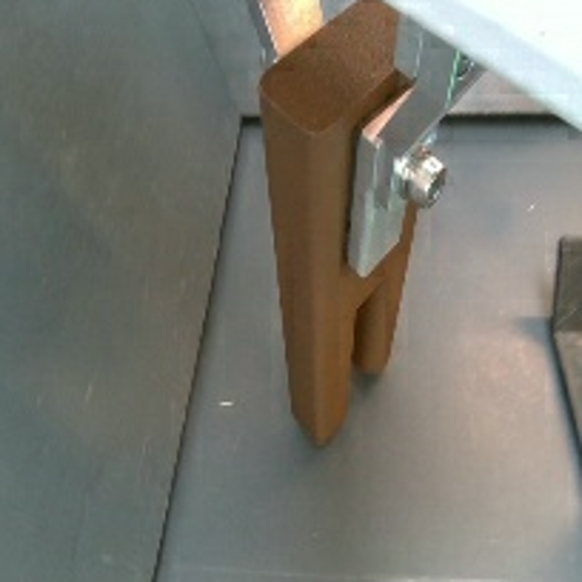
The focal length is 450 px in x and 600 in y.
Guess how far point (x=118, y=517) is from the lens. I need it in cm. 20.2
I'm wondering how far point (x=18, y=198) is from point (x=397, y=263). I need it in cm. 17.7
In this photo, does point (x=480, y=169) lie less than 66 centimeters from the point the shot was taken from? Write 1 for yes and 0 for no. 1
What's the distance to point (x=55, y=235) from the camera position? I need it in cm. 22.0
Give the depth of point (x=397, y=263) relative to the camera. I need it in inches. 7.9
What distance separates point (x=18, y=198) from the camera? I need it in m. 0.212
